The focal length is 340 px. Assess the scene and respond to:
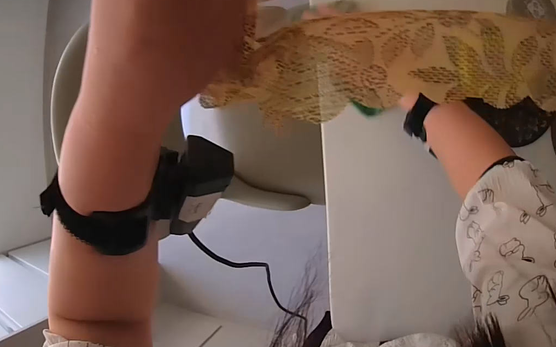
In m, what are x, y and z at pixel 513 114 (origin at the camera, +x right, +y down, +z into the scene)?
(0.332, -0.076, 0.377)

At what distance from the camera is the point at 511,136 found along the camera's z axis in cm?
37.9

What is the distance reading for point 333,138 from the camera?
463 mm

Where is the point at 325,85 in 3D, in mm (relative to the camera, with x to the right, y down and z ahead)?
(18, -33, 122)

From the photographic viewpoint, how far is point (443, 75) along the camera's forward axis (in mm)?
116

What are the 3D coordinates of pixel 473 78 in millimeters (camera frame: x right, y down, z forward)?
(78, -36, 112)

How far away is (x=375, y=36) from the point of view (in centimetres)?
11.2

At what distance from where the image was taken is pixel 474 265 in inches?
8.86

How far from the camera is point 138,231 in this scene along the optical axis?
0.171 m

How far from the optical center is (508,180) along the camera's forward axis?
0.759 feet

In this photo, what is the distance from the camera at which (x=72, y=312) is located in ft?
0.625

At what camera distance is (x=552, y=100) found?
4.13 inches
